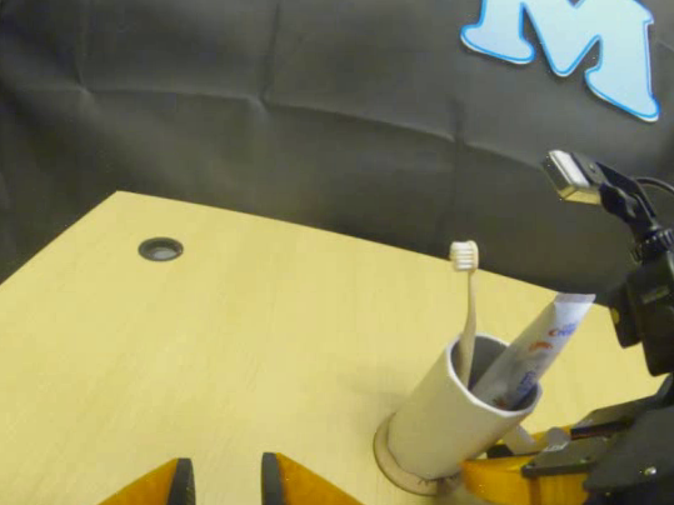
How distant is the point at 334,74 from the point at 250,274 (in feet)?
1.376

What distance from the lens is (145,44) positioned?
1.922 feet

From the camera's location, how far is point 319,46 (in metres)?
0.598

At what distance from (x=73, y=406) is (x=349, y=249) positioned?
0.454 m

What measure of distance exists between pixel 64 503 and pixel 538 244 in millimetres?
820

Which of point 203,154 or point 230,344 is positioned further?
point 203,154

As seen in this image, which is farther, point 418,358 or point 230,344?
point 418,358

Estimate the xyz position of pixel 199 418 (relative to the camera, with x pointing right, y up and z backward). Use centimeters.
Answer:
(-9.9, -14.5, -26.5)

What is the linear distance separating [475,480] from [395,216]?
0.576 meters

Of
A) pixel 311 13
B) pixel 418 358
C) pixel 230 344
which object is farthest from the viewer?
pixel 311 13

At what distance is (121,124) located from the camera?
664mm

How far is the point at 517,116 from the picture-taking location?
61.3cm

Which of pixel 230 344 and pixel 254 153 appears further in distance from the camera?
pixel 254 153

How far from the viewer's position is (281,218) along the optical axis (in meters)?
0.753

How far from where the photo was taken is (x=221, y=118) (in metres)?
0.664

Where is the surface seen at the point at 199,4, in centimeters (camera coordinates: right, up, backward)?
(-19.7, 51.7, -55.3)

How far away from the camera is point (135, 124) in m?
0.665

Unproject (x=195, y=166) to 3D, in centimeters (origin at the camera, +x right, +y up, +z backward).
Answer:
(-26.1, 19.2, -70.9)

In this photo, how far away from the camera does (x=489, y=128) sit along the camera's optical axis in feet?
2.078

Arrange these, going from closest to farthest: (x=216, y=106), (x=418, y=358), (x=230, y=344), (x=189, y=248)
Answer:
1. (x=230, y=344)
2. (x=418, y=358)
3. (x=189, y=248)
4. (x=216, y=106)

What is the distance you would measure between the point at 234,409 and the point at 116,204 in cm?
47.9

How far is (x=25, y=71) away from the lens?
580 mm

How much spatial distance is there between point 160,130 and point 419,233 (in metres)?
0.535
